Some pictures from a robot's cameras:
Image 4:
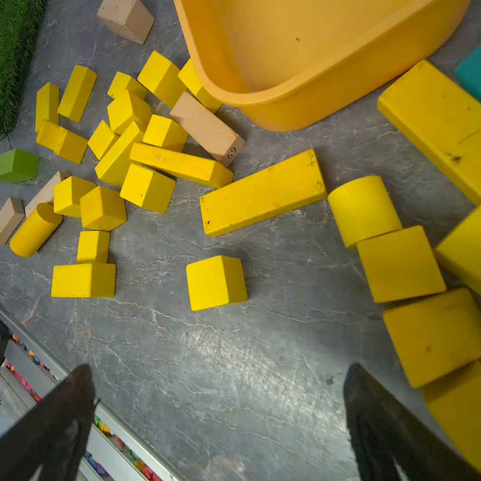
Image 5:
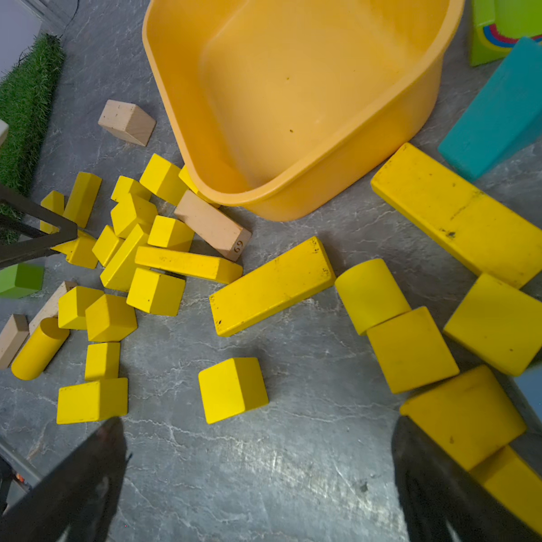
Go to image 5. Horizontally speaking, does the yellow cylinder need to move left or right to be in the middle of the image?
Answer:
right
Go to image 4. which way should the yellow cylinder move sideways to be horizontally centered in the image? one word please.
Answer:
left
